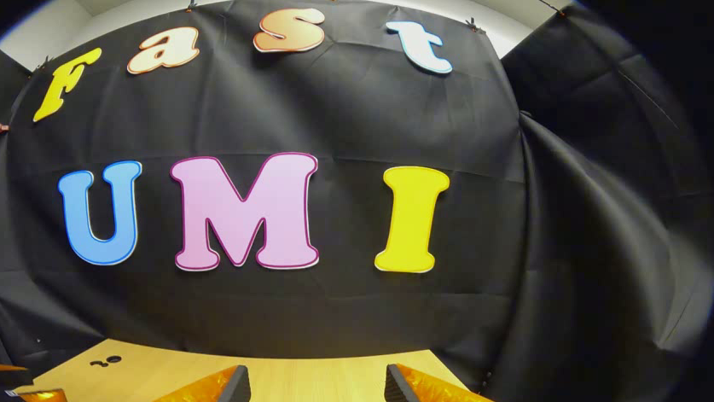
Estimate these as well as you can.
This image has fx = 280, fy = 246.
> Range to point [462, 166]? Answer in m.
0.772
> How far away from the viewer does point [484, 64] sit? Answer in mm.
809
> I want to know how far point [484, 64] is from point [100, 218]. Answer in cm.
135.5
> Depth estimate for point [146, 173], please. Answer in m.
0.563
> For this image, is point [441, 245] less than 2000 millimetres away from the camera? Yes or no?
Yes
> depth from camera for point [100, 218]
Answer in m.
0.503
